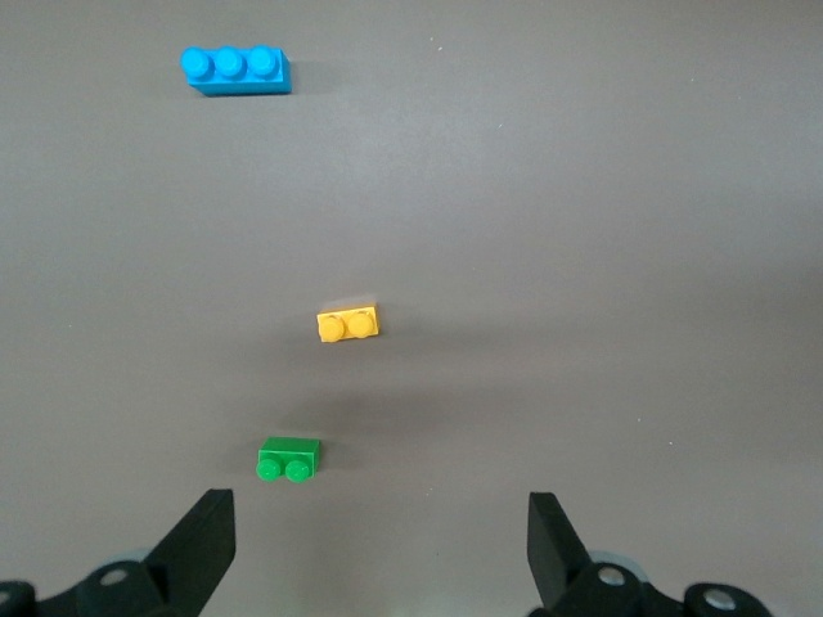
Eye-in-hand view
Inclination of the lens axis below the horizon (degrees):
80
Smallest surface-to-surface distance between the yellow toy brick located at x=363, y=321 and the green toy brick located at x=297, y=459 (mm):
132
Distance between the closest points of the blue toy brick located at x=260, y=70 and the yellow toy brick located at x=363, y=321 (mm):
230
